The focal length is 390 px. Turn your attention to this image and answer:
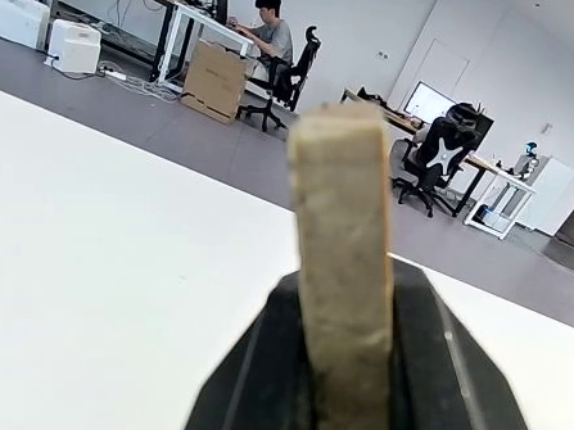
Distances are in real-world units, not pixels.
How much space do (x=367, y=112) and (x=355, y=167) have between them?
0.038 ft

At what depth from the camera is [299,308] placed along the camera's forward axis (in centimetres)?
6.8

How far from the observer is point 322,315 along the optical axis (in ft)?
0.197

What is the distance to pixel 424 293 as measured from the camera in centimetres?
6.8

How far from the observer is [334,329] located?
0.060 m

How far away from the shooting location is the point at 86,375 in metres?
0.211

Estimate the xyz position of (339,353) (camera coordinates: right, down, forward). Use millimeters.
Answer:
(8, 22, 60)

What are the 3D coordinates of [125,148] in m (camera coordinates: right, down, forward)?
(-0.191, -0.077, 0.496)

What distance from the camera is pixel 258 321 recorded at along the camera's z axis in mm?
69

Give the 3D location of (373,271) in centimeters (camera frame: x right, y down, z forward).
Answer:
(1.4, 0.9, 6.0)

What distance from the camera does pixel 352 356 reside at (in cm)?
6.0

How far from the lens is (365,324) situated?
0.196 feet

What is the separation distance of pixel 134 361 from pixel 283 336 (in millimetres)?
201

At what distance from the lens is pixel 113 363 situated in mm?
223
